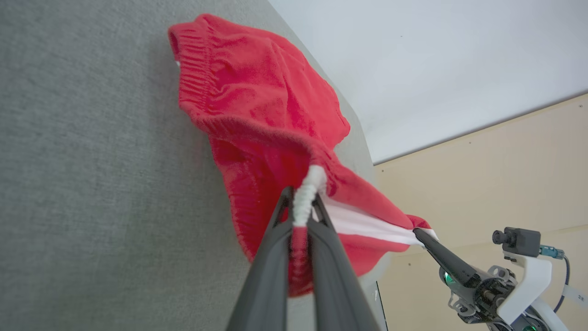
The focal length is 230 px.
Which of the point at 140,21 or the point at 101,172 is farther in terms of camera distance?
the point at 140,21

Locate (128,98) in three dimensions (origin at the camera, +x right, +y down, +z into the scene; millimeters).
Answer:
(-96, -36, 130)

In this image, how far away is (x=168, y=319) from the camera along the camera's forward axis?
0.119m

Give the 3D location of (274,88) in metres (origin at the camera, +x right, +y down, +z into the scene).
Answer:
(-0.012, -0.047, 0.152)

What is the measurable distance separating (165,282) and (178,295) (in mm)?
12

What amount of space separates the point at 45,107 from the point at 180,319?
0.417 ft

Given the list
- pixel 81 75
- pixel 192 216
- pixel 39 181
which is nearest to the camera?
pixel 39 181

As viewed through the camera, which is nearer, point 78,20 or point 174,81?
point 78,20

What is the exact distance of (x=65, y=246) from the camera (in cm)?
9.3

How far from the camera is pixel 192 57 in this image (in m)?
0.130

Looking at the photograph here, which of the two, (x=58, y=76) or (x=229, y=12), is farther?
(x=229, y=12)

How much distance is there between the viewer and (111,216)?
0.110 meters

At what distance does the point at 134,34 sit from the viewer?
14.4 cm

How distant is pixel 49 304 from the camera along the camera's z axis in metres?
0.083

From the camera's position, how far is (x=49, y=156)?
0.094m

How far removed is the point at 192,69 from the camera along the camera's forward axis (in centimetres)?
12.9

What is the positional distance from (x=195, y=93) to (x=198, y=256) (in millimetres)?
102

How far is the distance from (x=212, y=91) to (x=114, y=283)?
0.361 ft

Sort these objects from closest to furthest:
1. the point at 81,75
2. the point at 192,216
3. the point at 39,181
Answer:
the point at 39,181 → the point at 81,75 → the point at 192,216

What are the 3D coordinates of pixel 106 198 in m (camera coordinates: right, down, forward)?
(-0.090, 0.019, 0.107)

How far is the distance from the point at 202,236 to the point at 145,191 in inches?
1.88

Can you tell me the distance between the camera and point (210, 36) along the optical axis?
140 millimetres

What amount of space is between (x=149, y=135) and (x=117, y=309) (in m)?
0.091
